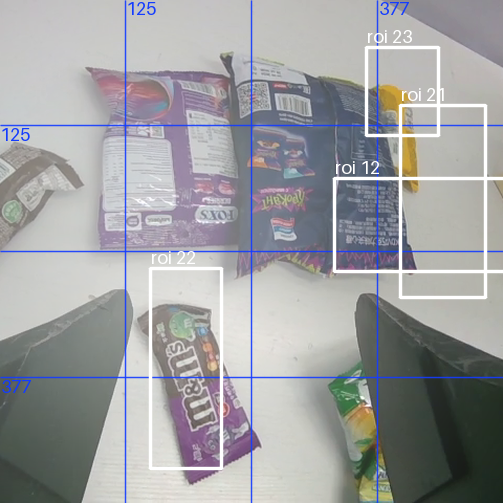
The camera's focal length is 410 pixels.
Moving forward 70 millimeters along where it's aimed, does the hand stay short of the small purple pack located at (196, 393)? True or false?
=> False
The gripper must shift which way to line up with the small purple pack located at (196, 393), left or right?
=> Left
